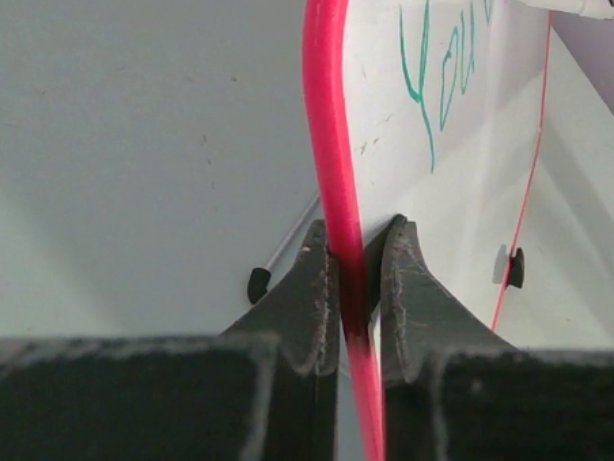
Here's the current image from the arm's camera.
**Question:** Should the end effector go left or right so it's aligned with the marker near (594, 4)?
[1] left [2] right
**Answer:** 2

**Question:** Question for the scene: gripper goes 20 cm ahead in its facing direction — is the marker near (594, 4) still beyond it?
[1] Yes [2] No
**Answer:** 2

